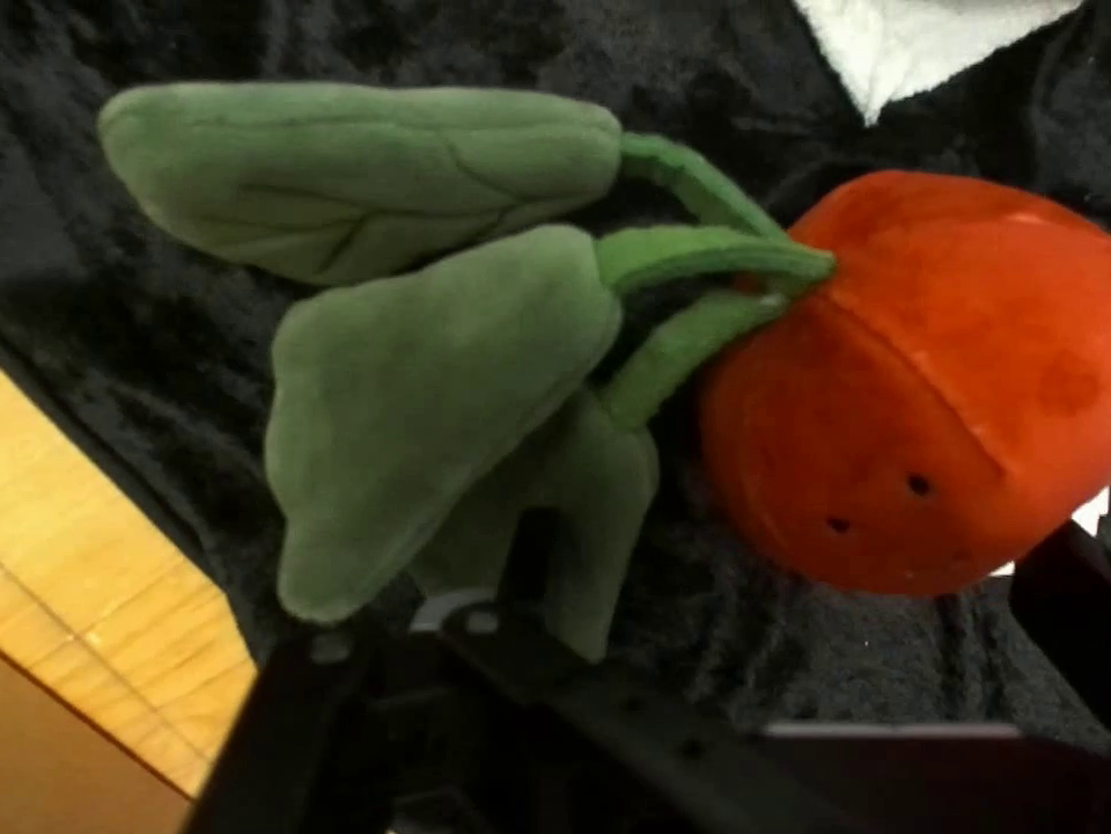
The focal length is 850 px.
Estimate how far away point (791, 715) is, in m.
0.226
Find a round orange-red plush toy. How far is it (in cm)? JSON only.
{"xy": [940, 382], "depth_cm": 13.0}
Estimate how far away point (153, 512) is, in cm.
18.9
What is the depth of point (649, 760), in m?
0.083
